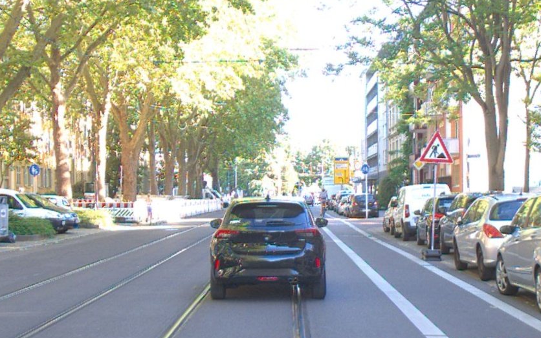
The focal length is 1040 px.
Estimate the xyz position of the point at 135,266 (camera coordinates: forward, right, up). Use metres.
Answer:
(22.15, -2.85, -1.96)

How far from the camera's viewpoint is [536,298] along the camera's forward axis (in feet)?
51.0

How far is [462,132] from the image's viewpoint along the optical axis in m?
63.5

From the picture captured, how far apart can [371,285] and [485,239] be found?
298 cm

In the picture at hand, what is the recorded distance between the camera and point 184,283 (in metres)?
17.9

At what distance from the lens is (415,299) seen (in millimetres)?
15238

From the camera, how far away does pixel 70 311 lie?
46.0ft

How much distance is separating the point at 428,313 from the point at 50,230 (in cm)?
2701

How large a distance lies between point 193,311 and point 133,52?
1902 inches

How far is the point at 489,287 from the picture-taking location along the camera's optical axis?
17.4m

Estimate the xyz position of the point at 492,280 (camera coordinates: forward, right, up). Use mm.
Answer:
(18786, 4038, -1917)

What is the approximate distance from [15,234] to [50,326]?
23650 mm

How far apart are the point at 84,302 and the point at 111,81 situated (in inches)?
1800

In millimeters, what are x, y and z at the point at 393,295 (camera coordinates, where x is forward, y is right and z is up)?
(15606, 1844, -1809)

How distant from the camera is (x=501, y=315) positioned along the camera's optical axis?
13205 millimetres

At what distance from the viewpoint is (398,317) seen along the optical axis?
42.4 feet

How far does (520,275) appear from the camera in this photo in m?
15.5

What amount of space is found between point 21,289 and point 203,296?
11.8 feet
